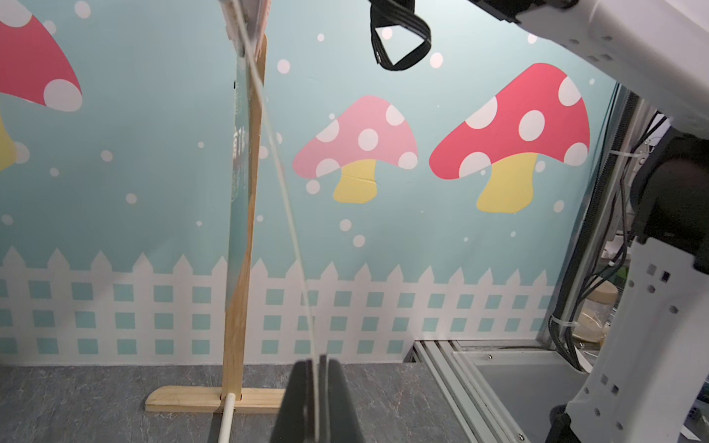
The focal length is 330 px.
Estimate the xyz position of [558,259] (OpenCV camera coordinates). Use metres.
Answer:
(0.380, 0.063, 0.694)

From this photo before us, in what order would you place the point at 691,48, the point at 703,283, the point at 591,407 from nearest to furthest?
the point at 691,48, the point at 703,283, the point at 591,407

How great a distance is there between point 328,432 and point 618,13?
0.794 feet

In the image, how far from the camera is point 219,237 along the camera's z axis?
0.507 m

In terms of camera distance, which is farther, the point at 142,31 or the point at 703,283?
the point at 142,31

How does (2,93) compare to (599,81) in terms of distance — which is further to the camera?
(599,81)

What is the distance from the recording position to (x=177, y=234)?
0.488 metres

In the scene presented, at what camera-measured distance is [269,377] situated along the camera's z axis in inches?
21.00

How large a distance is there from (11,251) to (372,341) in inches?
23.65

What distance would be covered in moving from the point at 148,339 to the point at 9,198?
0.286m

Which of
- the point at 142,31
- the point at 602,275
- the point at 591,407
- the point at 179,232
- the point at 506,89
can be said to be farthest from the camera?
the point at 602,275

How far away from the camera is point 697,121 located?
0.243 metres

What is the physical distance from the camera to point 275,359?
24.16 inches

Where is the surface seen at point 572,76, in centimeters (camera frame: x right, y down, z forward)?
(34.2, -21.9, 56.2)

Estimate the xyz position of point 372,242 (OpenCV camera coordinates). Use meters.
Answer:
(0.026, 0.030, 0.578)

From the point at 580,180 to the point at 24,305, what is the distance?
942 millimetres

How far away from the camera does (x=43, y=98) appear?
377mm

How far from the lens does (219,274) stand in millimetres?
529

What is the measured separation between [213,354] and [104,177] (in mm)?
332

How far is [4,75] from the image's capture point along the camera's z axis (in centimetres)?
35.7

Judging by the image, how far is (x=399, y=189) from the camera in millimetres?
554

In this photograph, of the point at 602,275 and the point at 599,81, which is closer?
the point at 599,81

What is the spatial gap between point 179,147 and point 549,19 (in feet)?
1.436
